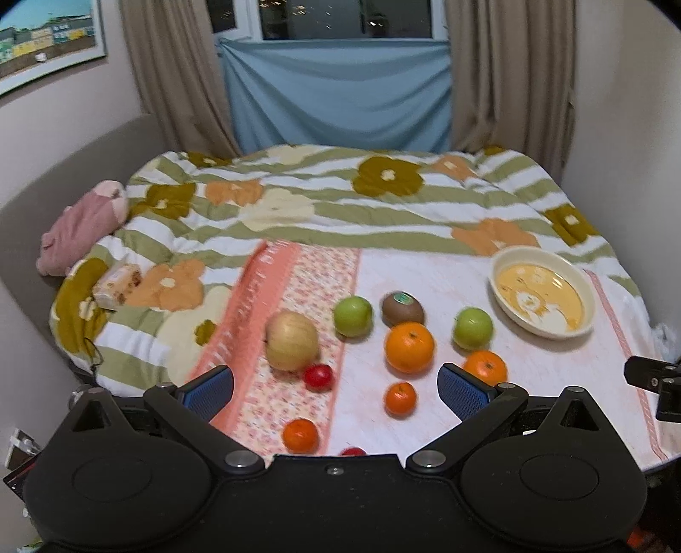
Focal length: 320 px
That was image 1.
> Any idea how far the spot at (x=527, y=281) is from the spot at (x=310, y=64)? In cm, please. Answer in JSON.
{"result_cm": 145.7}
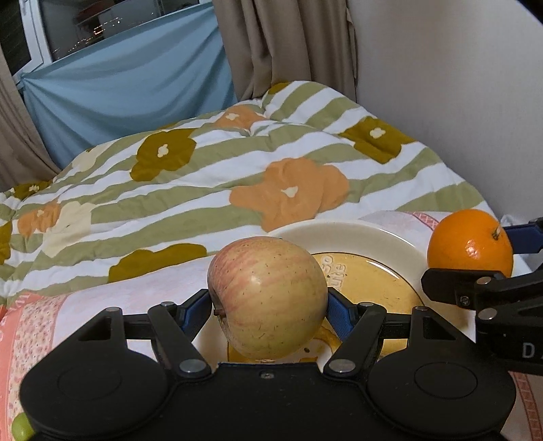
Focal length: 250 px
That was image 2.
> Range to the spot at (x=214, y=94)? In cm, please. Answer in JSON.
{"result_cm": 118.7}
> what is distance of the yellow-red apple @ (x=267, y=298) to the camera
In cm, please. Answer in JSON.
{"result_cm": 10.9}
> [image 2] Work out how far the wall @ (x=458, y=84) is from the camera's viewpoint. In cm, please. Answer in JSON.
{"result_cm": 54.0}
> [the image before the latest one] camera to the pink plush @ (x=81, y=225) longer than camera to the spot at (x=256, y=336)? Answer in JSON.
{"result": true}
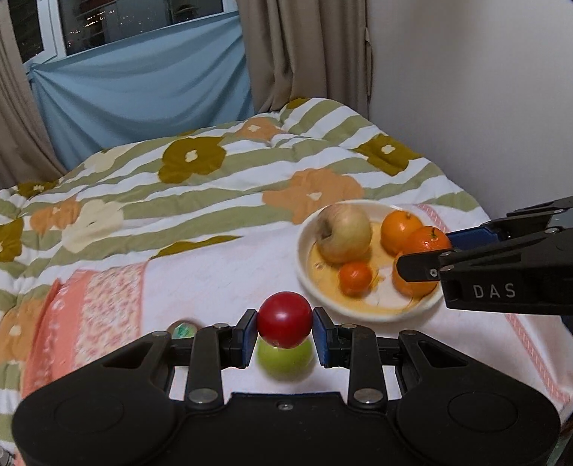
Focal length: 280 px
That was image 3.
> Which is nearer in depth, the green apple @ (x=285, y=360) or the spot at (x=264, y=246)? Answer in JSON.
{"result": "green apple @ (x=285, y=360)"}
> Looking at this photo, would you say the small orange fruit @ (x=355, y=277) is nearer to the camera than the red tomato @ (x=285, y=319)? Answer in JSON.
{"result": false}
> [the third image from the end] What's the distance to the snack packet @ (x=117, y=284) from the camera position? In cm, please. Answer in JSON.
{"result_cm": 71.1}
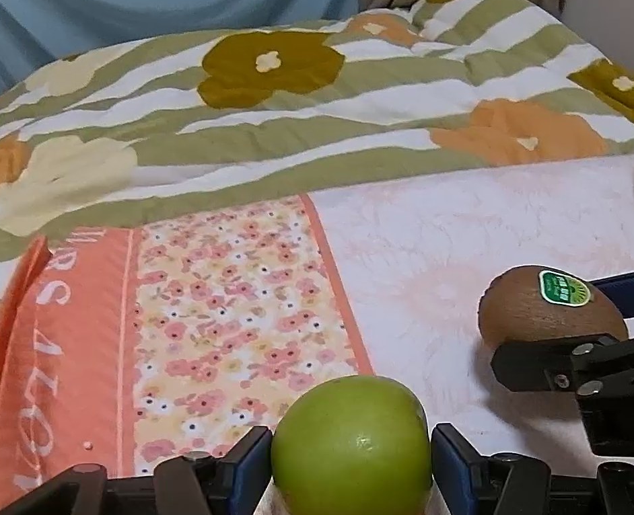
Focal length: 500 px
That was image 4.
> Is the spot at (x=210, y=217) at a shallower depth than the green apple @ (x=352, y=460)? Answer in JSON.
{"result": false}
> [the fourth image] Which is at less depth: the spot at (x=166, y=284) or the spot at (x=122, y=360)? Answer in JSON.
{"result": "spot at (x=122, y=360)"}
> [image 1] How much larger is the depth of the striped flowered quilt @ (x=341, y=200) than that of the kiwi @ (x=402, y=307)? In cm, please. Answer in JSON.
{"result_cm": 62.7}
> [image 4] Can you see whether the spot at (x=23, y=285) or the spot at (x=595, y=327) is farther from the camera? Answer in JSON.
{"result": "spot at (x=23, y=285)"}
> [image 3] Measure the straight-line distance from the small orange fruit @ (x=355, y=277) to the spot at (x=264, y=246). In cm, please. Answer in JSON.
{"result_cm": 14.4}
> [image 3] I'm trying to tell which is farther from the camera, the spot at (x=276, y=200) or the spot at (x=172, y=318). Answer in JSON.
{"result": "spot at (x=276, y=200)"}
